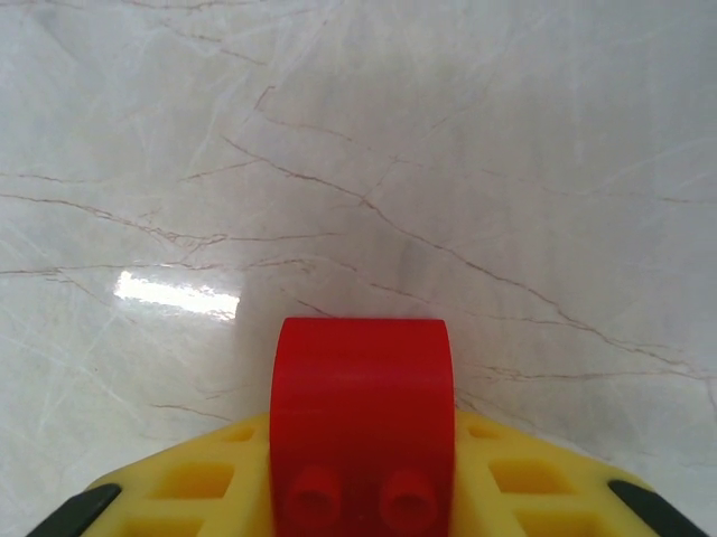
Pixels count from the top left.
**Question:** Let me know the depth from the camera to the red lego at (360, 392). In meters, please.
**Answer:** 0.073m

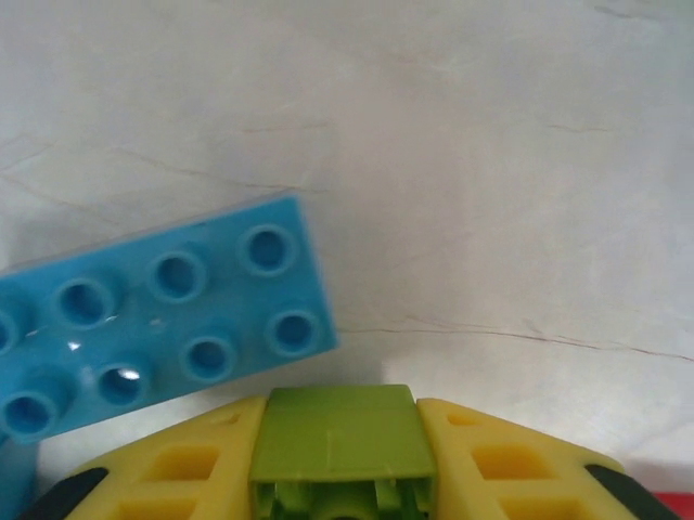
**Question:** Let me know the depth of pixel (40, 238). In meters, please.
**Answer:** 0.089m

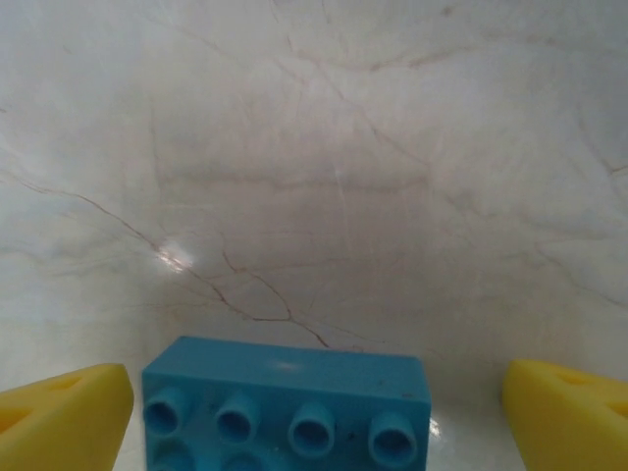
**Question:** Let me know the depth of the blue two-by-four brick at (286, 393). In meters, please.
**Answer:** 0.081m

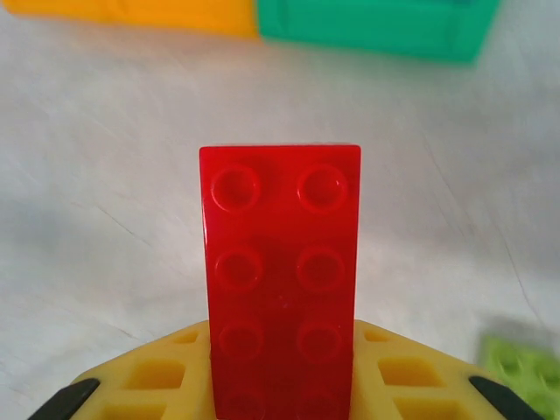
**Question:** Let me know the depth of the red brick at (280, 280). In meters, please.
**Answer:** 0.066m

